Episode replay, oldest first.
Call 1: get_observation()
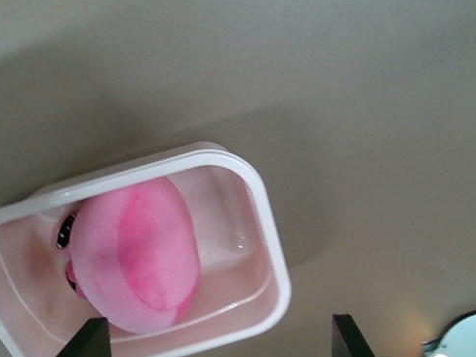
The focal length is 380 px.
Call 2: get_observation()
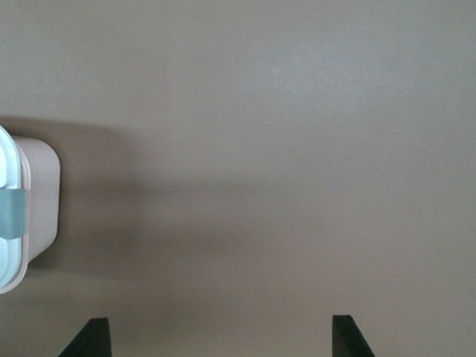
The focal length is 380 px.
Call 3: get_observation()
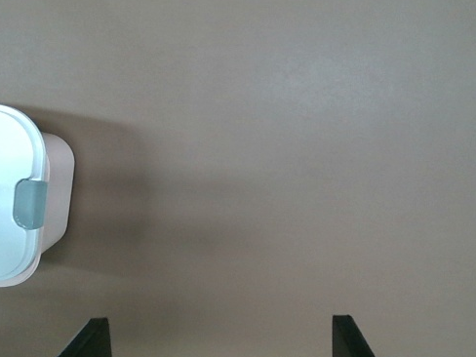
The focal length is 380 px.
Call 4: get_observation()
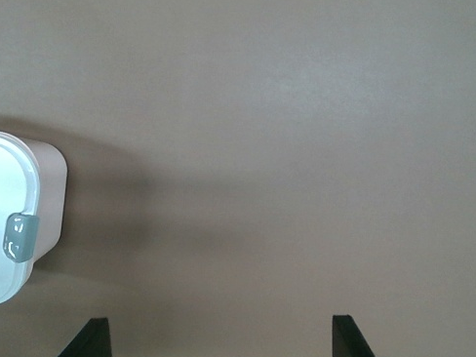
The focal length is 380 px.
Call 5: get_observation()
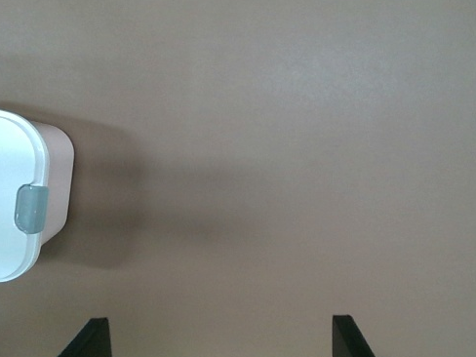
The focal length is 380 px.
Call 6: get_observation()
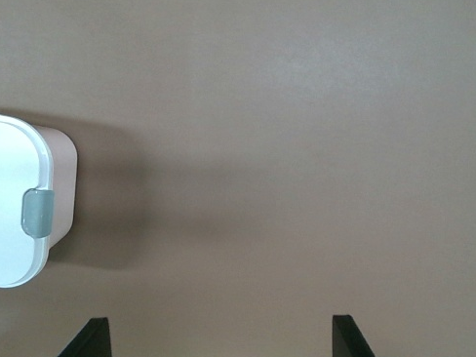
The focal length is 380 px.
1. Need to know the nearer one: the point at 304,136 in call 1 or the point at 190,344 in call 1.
the point at 190,344 in call 1
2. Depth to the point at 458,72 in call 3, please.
59.5 centimeters
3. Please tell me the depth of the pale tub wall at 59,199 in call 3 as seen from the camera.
60.1 centimeters
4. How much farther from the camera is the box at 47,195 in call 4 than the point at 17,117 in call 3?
7.9 centimeters
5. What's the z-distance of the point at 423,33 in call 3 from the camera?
59.1 centimeters
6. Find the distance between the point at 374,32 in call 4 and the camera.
59.7 centimeters
